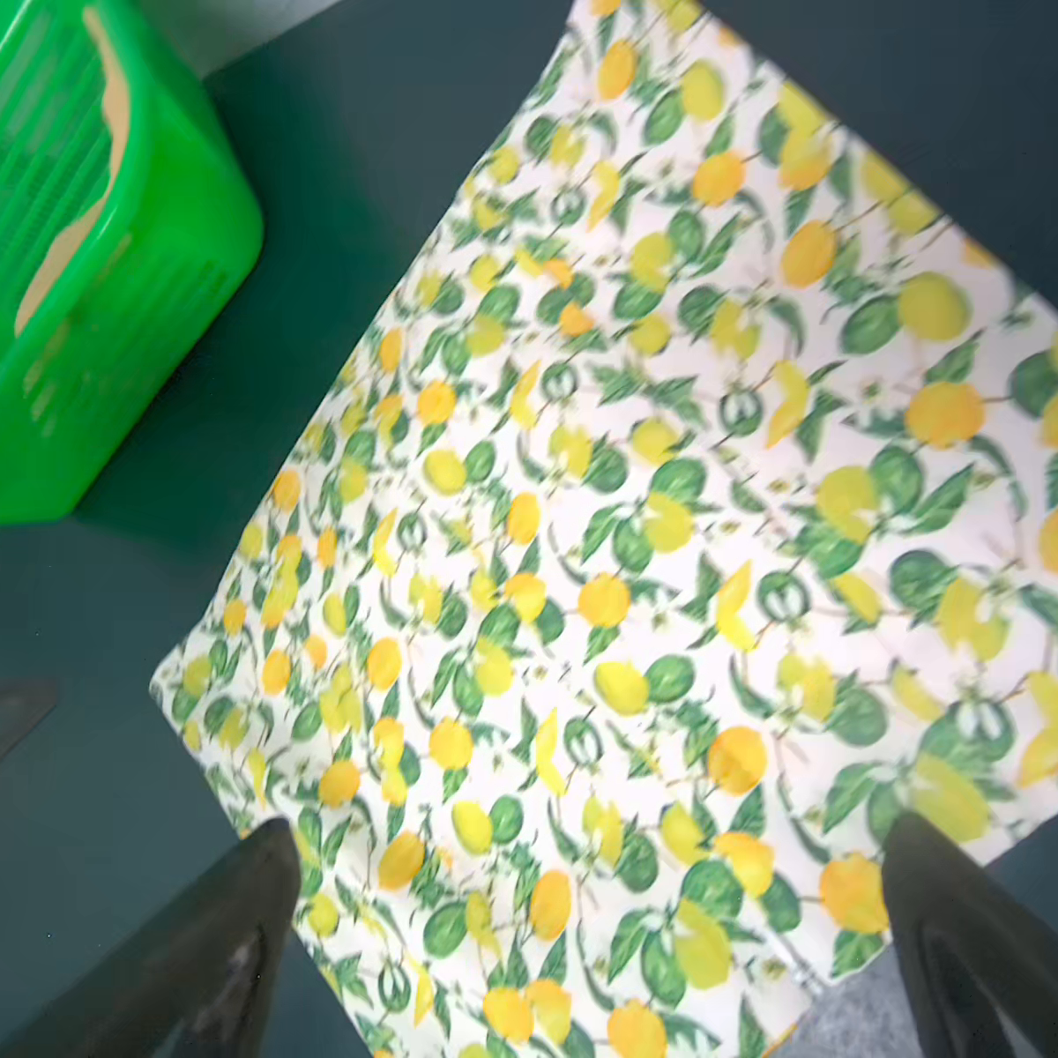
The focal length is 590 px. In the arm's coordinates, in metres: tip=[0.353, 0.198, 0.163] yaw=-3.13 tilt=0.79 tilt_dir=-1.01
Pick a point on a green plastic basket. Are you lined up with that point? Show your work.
Green plastic basket: pixel (38, 386)
Spot straight below the gripper: (763, 720)
Error right in the picture ≈ -0.396 m
Error up in the picture ≈ 0.171 m
Picture right, in the arm's axes = (cos(yaw), sin(yaw)) = (cos(-3.13), sin(-3.13)) = (-1.000, -0.012)
Picture up, in the arm's axes = (-sin(yaw), cos(yaw)) = (0.012, -1.000)
Move = error right × picture right + error up × picture up = -0.396 × (-1.000, -0.012) + 0.171 × (0.012, -1.000) = (0.398, -0.166) m
Target = tip + move = (0.353, 0.198) + (0.398, -0.166) = (0.751, 0.032) m
Distance to move = √(0.398² + (-0.166)²) = 0.431 m
Lined up (within 0.02 m)? 0.431 ≥ 0.02, so no
